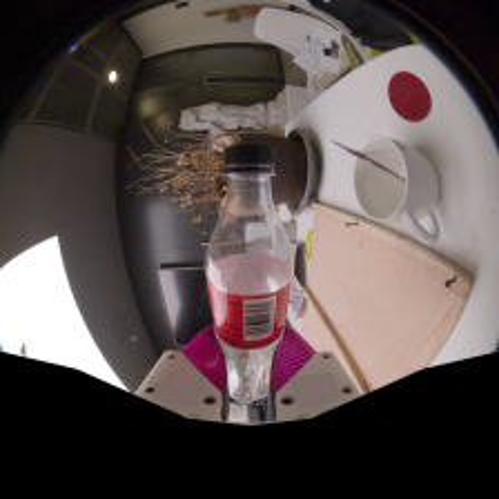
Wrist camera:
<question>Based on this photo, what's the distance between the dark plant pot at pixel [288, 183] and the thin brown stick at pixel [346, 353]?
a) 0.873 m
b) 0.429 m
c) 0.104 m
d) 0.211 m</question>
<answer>b)</answer>
